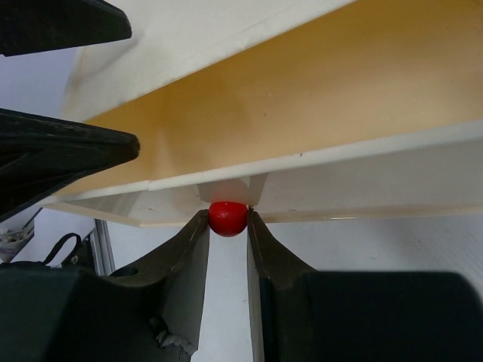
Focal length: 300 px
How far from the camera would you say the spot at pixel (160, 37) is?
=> 14.5 centimetres
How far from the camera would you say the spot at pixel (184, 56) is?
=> 12.7 centimetres
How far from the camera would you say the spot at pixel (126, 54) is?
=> 16.0 centimetres
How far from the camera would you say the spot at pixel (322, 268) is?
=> 30.3 centimetres
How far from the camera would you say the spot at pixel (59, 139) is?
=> 10.4 centimetres
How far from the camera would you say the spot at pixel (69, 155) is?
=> 11.3 centimetres
